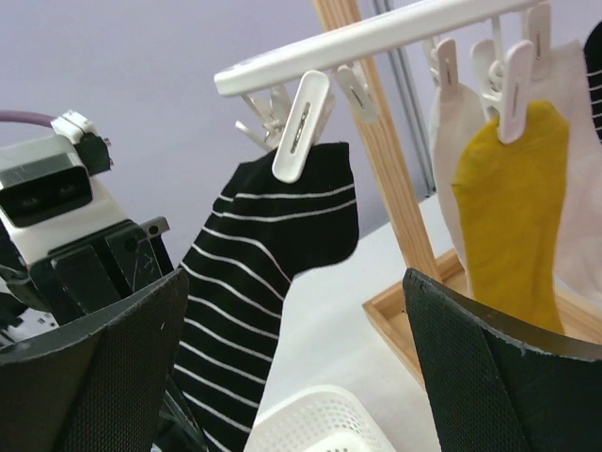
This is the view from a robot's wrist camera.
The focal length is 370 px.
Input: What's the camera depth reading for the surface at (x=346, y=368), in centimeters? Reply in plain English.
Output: Its depth is about 61.5 centimetres.
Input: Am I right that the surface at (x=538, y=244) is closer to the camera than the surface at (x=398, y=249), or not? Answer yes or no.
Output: Yes
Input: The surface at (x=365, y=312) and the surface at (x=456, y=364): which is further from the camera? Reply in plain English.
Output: The surface at (x=365, y=312) is the farther one.
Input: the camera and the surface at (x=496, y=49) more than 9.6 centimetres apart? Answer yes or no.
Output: Yes
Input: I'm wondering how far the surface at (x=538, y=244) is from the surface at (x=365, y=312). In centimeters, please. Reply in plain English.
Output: Roughly 43.5 centimetres.
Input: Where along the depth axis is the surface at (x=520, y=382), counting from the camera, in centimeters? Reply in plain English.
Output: The camera is 7.1 centimetres from the surface at (x=520, y=382).
